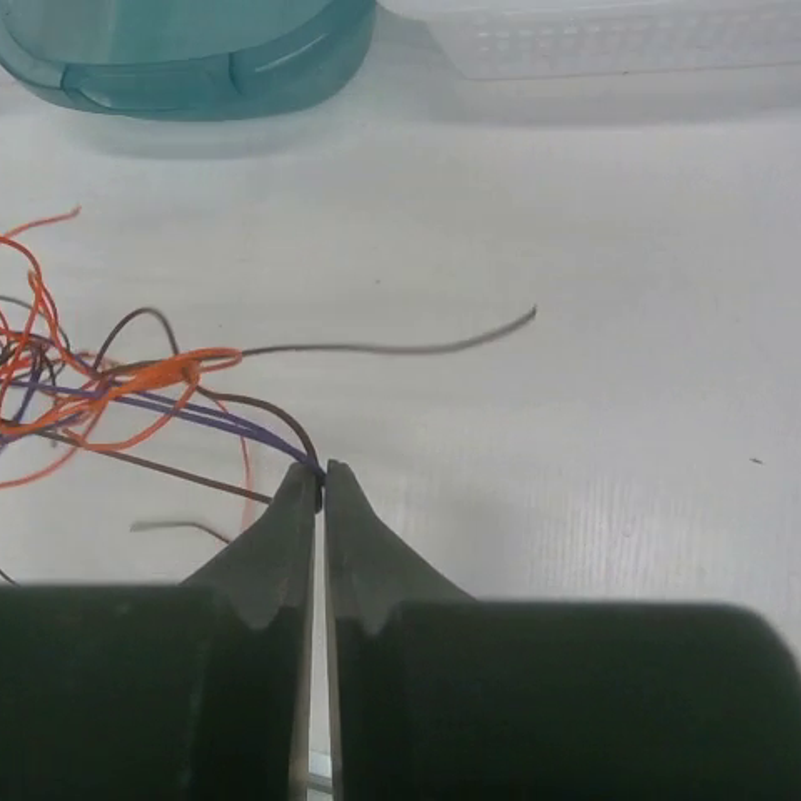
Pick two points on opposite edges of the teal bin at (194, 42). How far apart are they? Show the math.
Physical size ≈ 21.0 cm
Edge pixels: (0, 60), (361, 60)
Apparent size = 361 − 0 = 361 px
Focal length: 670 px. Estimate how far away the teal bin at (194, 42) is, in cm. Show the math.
Depth = focal length × physical size / apparent size = 670 × 21.0 / 361 = 39.0 cm
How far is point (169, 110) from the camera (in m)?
0.38
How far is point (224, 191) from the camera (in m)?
0.43
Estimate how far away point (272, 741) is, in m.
0.06
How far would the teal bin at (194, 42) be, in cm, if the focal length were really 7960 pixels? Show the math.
Depth = focal length × physical size / apparent size = 7960 × 21.0 / 361 = 463.0 cm
